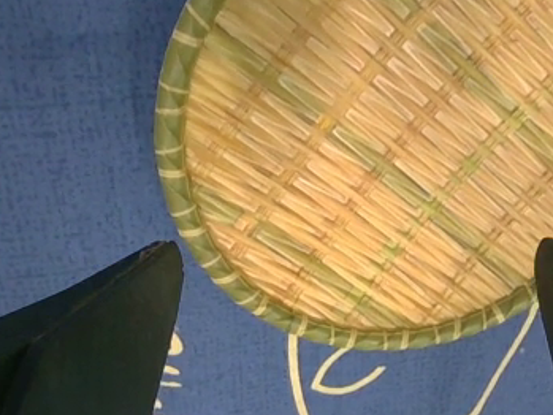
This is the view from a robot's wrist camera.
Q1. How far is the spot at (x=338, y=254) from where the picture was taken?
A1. 23.2 centimeters

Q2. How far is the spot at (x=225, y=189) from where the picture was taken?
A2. 21.1 centimeters

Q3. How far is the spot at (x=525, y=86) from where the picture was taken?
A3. 21.1 centimeters

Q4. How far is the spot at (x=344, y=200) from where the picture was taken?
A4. 22.5 centimeters

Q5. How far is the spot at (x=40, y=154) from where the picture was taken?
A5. 21.2 centimeters

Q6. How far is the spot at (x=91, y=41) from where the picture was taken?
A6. 19.7 centimeters

